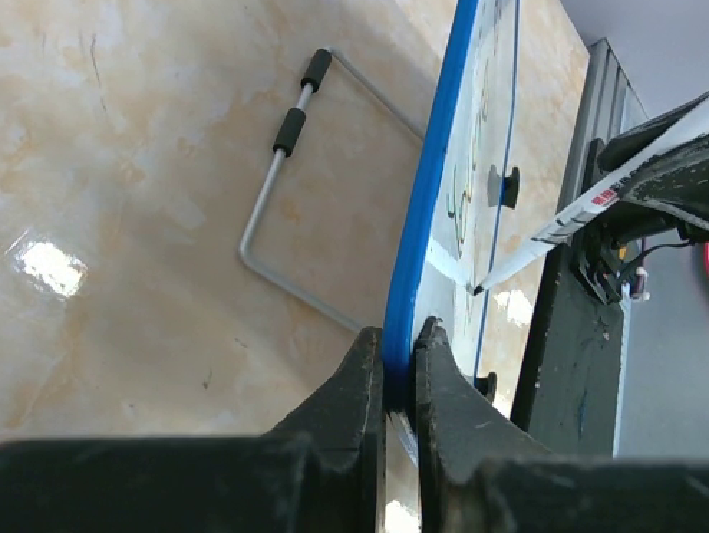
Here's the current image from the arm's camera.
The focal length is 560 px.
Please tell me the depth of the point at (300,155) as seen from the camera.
The depth is 0.297 m.
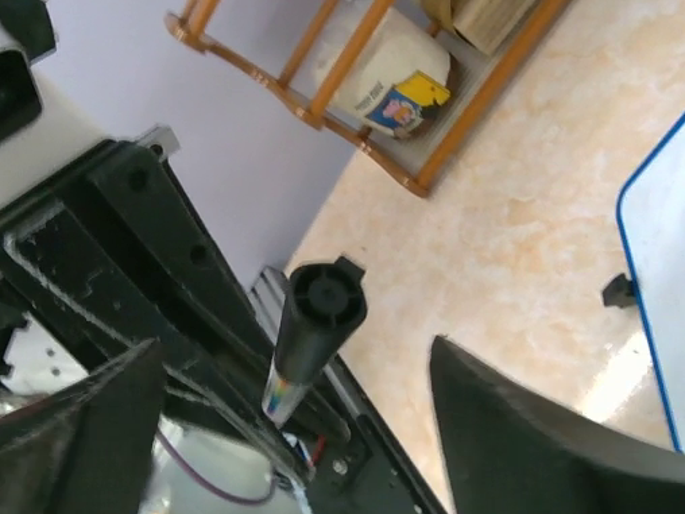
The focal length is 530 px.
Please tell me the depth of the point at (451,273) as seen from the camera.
The depth is 0.538 m.
